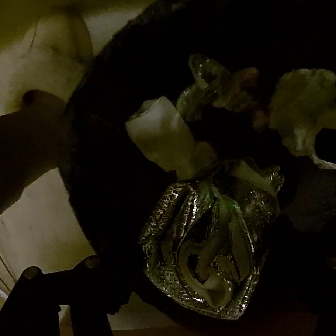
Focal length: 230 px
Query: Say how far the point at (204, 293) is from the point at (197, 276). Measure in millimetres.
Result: approx. 10 millimetres
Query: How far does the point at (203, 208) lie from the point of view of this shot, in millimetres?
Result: approx. 98 millimetres
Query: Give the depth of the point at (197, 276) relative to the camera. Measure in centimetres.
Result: approx. 9.6 centimetres
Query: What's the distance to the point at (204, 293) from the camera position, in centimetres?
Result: approx. 9.6 centimetres
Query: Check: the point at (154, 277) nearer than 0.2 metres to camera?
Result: yes
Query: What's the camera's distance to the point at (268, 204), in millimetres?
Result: approx. 96 millimetres
